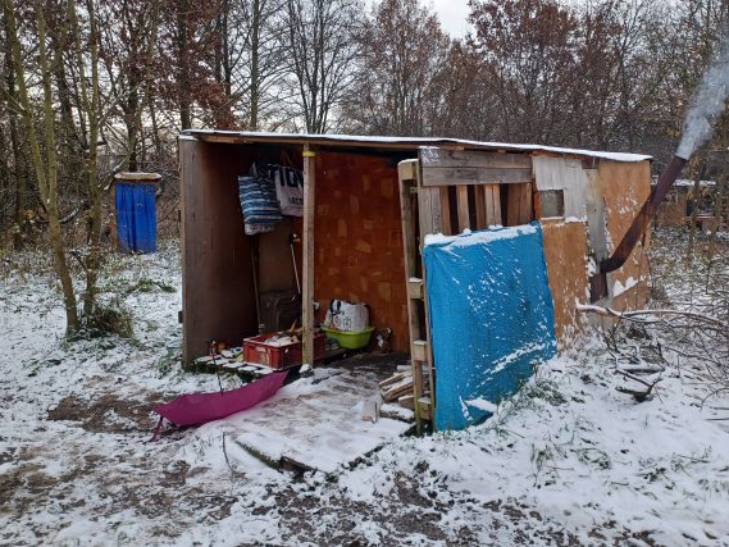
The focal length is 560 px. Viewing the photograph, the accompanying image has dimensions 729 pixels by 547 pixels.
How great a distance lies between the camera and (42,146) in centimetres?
1084

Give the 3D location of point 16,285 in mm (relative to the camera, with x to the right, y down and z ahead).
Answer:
(-6229, 207, 9960)

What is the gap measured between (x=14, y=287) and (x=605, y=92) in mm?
15070

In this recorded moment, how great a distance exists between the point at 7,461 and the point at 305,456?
227 cm

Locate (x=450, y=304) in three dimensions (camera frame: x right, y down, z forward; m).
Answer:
(0.62, 0.22, 4.08)

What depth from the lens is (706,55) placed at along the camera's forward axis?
10.6m

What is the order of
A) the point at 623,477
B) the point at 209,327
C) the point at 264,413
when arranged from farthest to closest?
1. the point at 209,327
2. the point at 264,413
3. the point at 623,477

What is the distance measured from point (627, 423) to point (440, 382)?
1.47 metres

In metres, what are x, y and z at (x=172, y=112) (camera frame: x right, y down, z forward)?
(-3.58, -3.00, 10.44)

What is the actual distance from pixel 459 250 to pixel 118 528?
2831mm

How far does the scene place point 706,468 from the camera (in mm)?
3652

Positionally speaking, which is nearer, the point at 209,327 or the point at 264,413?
the point at 264,413

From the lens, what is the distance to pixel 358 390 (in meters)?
5.33

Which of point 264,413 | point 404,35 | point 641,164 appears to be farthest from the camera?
point 404,35

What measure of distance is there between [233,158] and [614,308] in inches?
190

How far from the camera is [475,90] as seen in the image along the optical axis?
18616mm

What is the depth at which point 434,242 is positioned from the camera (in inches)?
158

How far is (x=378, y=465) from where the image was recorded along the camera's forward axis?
3884mm

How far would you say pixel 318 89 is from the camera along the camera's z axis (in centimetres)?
1828

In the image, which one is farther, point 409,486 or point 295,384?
point 295,384

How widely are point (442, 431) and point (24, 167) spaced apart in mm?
11762

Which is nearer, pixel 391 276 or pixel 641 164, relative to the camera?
pixel 391 276

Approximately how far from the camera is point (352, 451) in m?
4.03
